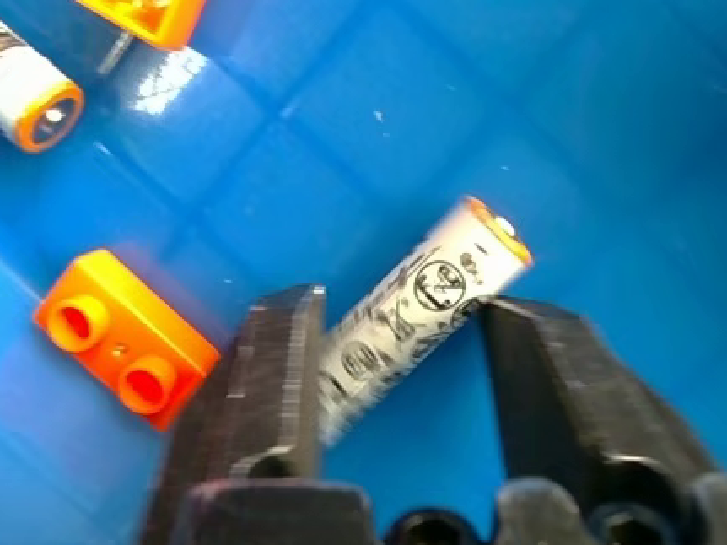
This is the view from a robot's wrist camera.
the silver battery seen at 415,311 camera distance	11.2 centimetres.
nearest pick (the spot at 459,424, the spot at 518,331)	The spot at 518,331.
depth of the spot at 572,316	10.2 centimetres.
